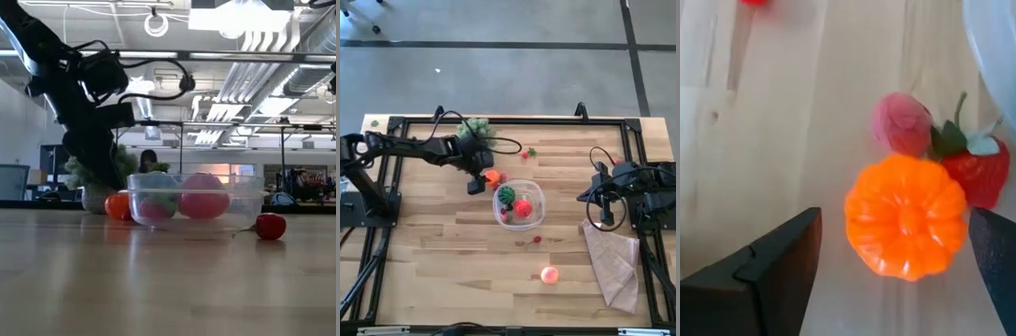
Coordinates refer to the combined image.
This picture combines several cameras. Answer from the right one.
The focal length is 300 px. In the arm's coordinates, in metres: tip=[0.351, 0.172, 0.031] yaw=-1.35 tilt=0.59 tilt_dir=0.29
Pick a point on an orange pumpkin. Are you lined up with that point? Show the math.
Orange pumpkin: pixel (906, 216)
Spot straight below the gripper: (901, 225)
Gap right in the image ≈ 0.002 m
Gap up in the image ≈ 0.003 m
Image right, in the arm's axes = (cos(yaw), sin(yaw)) = (cos(-1.35), sin(-1.35)) = (0.219, -0.976)
Image up, in the arm's axes = (-sin(yaw), cos(yaw)) = (0.976, 0.219)
Move = gap right × image right + gap up × image up = 0.002 × (0.219, -0.976) + 0.003 × (0.976, 0.219) = (0.003, -0.001) m
Goal = tip + move = (0.351, 0.172) + (0.003, -0.001) = (0.354, 0.171) m
Length of the move = √(0.003² + (-0.001)²) = 0.003 m
Lined up (within 0.02 m)? 0.003 < 0.02, so yes
